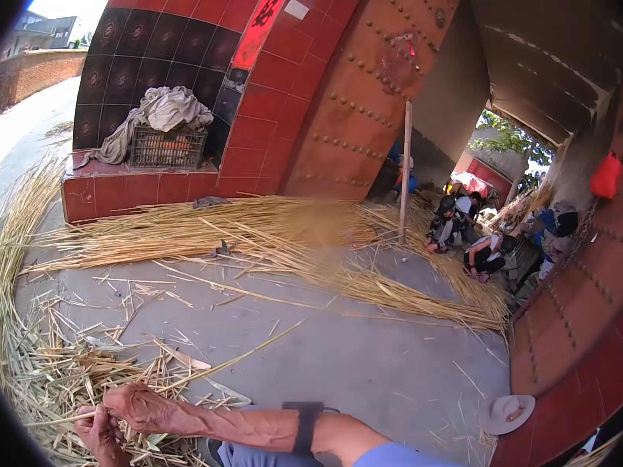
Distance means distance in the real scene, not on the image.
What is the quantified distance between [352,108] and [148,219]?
1520mm

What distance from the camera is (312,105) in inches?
54.62

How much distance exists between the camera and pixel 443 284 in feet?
5.303

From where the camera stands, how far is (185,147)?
108.1cm

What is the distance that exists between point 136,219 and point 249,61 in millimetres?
1002

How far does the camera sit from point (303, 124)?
1.450m

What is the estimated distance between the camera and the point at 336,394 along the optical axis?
2.539ft

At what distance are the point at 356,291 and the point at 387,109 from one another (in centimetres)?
147.7

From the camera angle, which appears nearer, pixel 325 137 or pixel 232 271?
pixel 232 271

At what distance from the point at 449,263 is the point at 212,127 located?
219.2cm

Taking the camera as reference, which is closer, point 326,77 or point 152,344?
point 152,344

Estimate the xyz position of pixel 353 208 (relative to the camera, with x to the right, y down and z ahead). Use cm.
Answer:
(36.1, -21.2, 202.4)

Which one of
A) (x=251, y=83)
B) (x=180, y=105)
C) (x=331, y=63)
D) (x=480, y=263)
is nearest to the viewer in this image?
(x=180, y=105)

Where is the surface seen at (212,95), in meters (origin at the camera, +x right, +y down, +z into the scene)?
(-0.624, -0.837, 1.210)

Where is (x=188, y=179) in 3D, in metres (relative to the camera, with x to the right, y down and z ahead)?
(-0.679, -0.288, 1.164)

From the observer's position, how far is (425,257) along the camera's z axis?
1904mm

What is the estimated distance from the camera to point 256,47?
93.9 cm

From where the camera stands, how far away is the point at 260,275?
1161 millimetres

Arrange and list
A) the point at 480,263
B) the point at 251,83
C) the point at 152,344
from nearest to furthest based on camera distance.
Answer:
1. the point at 152,344
2. the point at 251,83
3. the point at 480,263

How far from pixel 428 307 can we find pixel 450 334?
24.1 cm

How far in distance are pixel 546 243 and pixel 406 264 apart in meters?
1.350

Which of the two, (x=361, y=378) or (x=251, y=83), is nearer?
(x=361, y=378)

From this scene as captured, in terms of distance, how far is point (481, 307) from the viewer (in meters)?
1.467
